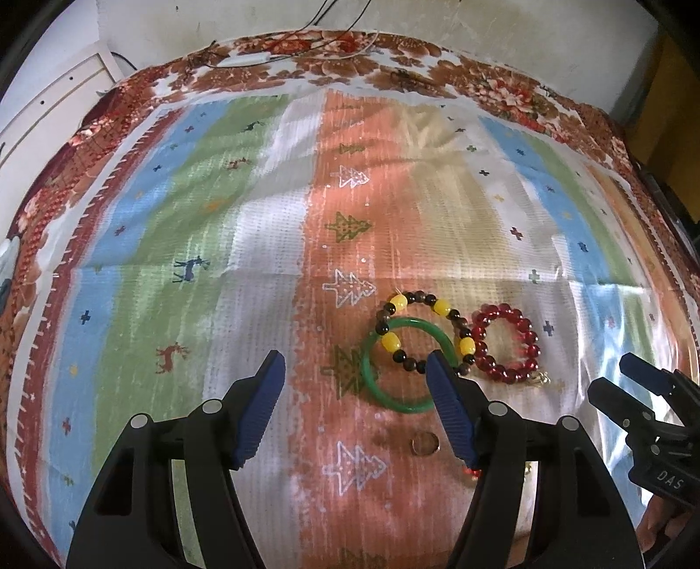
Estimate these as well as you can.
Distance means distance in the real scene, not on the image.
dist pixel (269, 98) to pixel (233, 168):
22.4 centimetres
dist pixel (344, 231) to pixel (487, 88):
67.6 centimetres
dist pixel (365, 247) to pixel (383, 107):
31.1 centimetres
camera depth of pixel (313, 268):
22.3 centimetres
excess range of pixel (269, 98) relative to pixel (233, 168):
10.2 centimetres
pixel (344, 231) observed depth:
24.4 centimetres
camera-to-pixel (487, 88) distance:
51.5 centimetres
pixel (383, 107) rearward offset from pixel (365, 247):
14.4 centimetres
